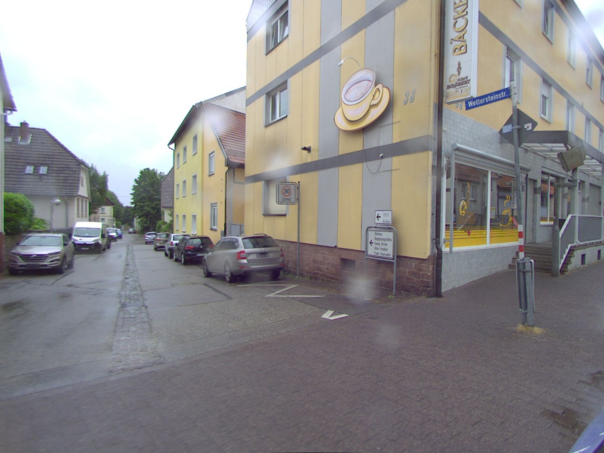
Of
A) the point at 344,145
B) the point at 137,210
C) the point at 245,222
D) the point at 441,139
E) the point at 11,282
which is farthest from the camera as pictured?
the point at 137,210

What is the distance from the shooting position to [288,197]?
1198 cm

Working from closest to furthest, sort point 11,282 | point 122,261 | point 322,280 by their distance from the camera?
point 322,280 → point 11,282 → point 122,261

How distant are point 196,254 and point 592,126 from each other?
2036 cm

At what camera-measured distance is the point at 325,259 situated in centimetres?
1114

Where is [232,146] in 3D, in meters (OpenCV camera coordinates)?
(-3.84, -4.29, 20.89)

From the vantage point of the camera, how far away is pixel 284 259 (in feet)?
38.7

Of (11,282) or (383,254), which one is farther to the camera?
(11,282)

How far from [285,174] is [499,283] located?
758 centimetres

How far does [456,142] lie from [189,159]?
2515 cm

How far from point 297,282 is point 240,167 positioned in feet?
34.0

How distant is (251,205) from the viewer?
629 inches

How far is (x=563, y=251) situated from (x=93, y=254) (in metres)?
29.6

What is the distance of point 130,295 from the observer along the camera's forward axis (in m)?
10.4

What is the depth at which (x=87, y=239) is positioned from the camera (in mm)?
29235

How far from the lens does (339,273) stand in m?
10.5

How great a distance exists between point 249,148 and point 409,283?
33.4 feet

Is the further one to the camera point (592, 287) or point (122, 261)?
point (122, 261)

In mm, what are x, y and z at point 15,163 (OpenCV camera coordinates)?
(-24628, -5256, 33118)

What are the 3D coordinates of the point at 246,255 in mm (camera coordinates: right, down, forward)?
(-1651, 836, 11309)

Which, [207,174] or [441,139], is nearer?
[441,139]

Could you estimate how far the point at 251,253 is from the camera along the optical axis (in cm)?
1136

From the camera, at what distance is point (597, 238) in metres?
12.1
